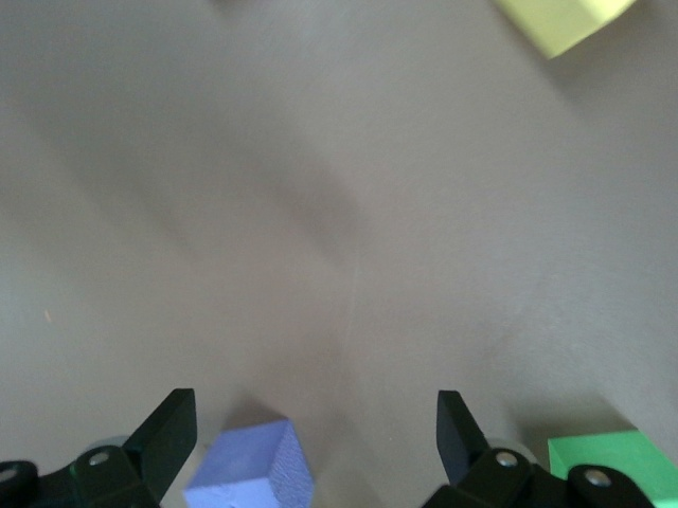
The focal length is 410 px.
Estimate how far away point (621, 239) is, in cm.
25.4
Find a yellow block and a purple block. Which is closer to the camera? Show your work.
Yellow block: pixel (556, 23), depth ≈ 20.4 cm
Purple block: pixel (255, 468), depth ≈ 26.5 cm
Compare the depths: 20.4 < 26.5
Closer to the camera: yellow block
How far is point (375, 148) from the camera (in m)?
0.259
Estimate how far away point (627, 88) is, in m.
0.236
